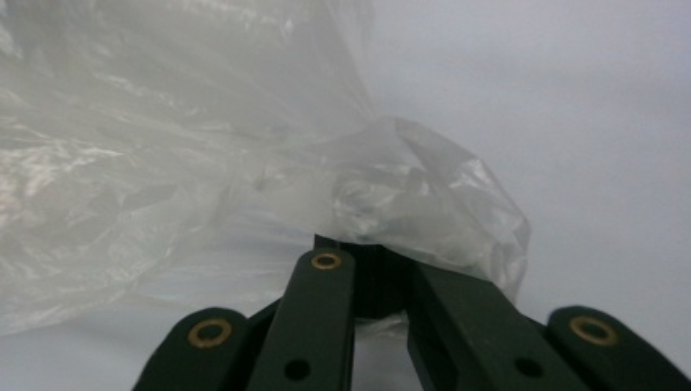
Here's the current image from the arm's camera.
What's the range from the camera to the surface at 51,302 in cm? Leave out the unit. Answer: 13.3
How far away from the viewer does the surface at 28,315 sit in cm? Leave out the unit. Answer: 13.3
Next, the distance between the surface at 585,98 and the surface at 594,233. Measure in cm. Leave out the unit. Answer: 5.3
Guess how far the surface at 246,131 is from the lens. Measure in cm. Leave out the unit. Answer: 14.2
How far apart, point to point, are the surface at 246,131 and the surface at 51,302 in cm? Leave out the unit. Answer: 9.8
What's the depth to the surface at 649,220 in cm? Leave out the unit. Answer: 12.8
